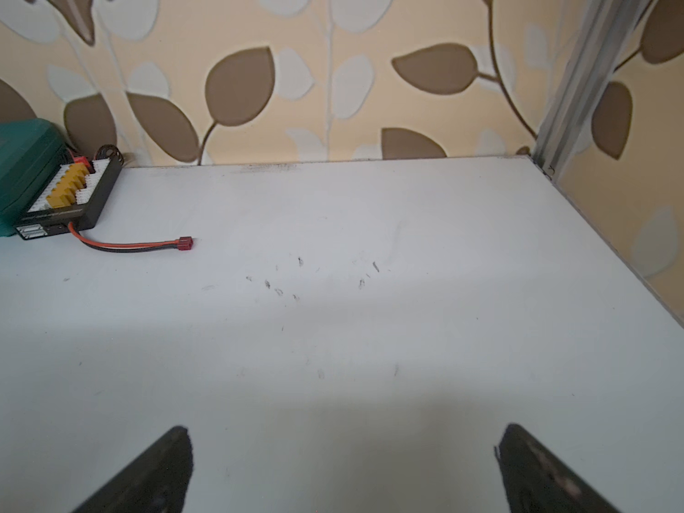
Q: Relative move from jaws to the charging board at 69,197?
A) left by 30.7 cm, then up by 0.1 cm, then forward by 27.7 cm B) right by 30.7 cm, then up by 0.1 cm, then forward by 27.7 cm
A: A)
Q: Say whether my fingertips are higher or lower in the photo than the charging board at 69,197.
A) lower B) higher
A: A)
